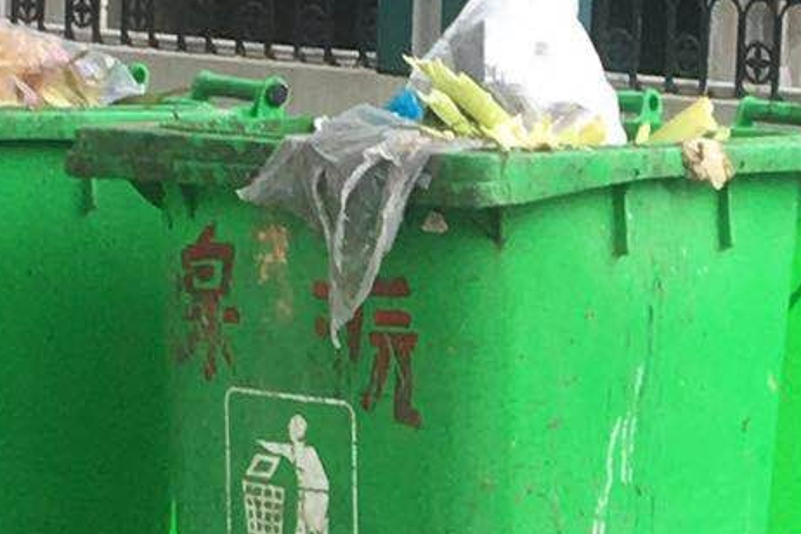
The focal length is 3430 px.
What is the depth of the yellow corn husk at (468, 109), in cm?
575.4
